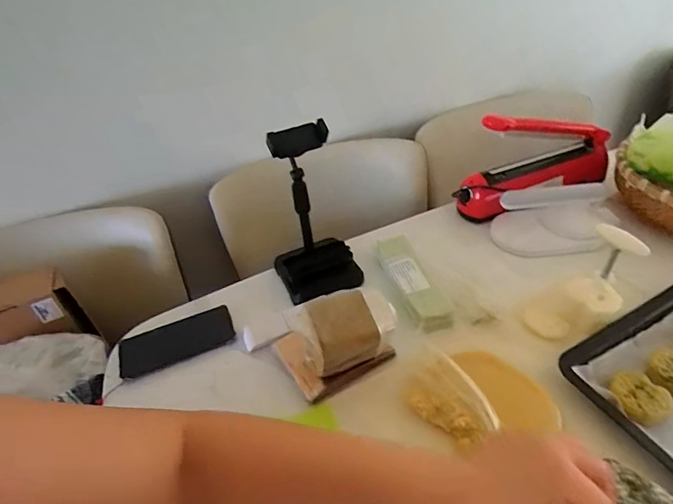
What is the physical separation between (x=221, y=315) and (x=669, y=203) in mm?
712

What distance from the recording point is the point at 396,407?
506mm

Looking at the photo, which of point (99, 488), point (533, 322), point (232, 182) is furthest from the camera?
point (232, 182)

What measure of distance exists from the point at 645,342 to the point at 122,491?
596mm

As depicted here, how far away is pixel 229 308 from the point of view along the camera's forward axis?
63.9 cm

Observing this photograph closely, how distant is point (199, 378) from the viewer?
575 millimetres

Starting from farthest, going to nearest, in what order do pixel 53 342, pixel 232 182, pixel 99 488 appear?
pixel 232 182 > pixel 53 342 > pixel 99 488

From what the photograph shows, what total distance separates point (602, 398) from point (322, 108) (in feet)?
2.049

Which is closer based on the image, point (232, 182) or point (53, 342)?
point (53, 342)

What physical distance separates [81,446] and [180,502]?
8.8cm

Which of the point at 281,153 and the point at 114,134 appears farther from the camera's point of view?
the point at 114,134

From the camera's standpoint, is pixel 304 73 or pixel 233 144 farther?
pixel 233 144

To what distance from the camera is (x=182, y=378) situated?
574 mm

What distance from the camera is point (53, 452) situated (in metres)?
0.262

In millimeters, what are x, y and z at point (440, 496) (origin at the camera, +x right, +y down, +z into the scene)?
(73, 172, 292)

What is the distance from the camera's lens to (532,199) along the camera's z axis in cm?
68.7

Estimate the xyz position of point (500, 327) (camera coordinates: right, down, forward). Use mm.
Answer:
(225, 104, 568)

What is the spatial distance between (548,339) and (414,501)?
0.351 m

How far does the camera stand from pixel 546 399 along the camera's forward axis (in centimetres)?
47.0

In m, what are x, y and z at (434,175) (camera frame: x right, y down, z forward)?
(0.246, -0.193, 1.044)

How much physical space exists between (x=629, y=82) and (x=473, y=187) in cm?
77.3

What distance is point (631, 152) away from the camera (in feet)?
2.229

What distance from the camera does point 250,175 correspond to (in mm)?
778
